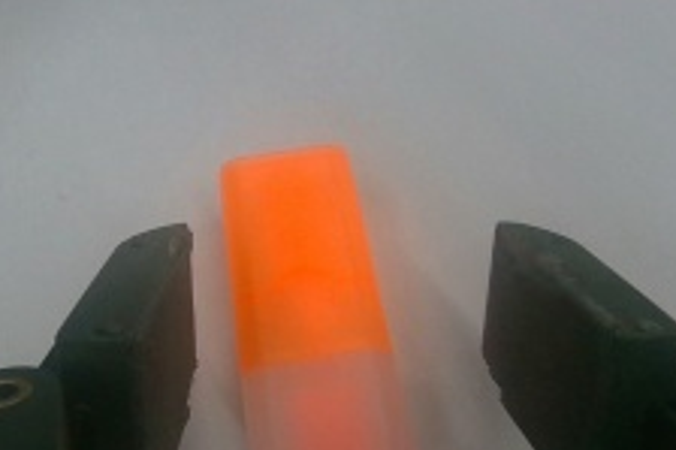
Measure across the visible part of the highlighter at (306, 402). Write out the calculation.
Actual size: about 2.6 cm
Endpoints: (242, 411), (404, 390)
Apparent size = sqrt((404 - 242)^2 + (411 - 390)^2) = 163 px
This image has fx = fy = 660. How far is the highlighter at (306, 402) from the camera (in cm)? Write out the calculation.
Depth = focal length * actual size / apparent size = 660 * 2.6 / 163 = 10.5 cm
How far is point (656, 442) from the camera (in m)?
0.072
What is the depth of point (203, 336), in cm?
11.9
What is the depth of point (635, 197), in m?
0.126
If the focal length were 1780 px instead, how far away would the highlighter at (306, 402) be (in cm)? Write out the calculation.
Depth = focal length * actual size / apparent size = 1780 * 2.6 / 163 = 28.4 cm
